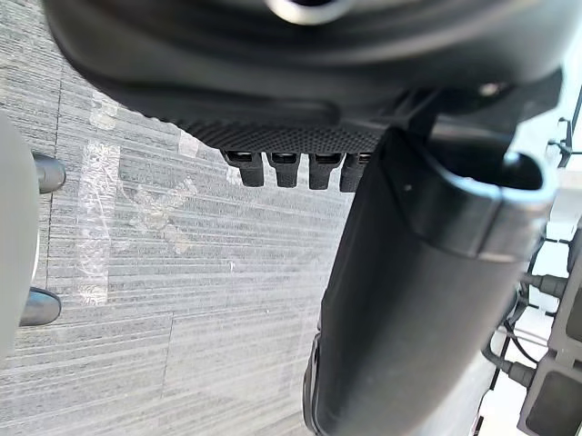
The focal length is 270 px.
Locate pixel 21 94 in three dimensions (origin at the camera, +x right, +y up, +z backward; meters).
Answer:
(-0.439, 0.218, -0.409)

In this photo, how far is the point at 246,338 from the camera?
32.06 inches

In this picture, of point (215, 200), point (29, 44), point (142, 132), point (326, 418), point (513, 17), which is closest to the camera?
point (513, 17)

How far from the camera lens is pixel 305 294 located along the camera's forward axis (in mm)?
936

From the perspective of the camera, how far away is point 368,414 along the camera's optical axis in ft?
0.200

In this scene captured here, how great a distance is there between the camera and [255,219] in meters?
0.752

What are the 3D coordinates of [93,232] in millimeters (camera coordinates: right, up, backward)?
(-411, 3, -530)

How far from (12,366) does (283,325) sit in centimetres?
62.9

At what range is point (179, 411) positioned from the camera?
28.54 inches

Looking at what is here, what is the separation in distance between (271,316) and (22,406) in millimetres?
572

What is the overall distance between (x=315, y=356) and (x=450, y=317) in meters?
0.039

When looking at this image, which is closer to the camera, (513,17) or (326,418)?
(513,17)

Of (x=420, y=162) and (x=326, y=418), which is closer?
(x=420, y=162)

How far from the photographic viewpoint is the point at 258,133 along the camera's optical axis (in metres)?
0.073

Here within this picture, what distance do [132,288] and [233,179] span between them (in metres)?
0.336

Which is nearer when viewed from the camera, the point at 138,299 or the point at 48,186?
the point at 48,186

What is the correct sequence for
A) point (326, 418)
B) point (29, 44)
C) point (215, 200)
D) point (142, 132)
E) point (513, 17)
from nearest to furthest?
point (513, 17), point (326, 418), point (29, 44), point (142, 132), point (215, 200)

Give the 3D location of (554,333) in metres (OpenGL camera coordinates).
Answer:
(0.793, -0.317, -0.854)

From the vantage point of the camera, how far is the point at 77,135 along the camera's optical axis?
47.9cm

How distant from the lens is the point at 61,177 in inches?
18.48

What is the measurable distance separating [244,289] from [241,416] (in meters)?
0.433

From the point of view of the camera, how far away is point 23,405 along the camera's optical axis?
0.508 m

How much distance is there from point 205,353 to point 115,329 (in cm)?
23.9
